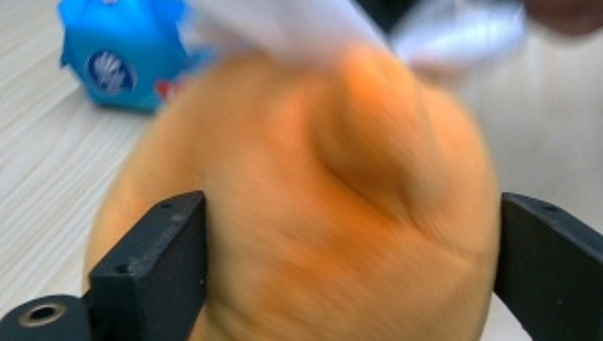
**Question:** depth of the spot at (2, 256)
**Answer:** Seen from the camera, the spot at (2, 256) lies at a depth of 21.2cm.

**Question:** depth of the ball at (320, 250)
**Answer:** Seen from the camera, the ball at (320, 250) lies at a depth of 7.2cm.

**Question:** depth of the spot at (439, 62)
**Answer:** Seen from the camera, the spot at (439, 62) lies at a depth of 10.8cm.

**Question:** depth of the spot at (379, 32)
**Answer:** Seen from the camera, the spot at (379, 32) lies at a depth of 10.8cm.

**Question:** depth of the spot at (6, 125)
**Answer:** Seen from the camera, the spot at (6, 125) lies at a depth of 29.4cm.

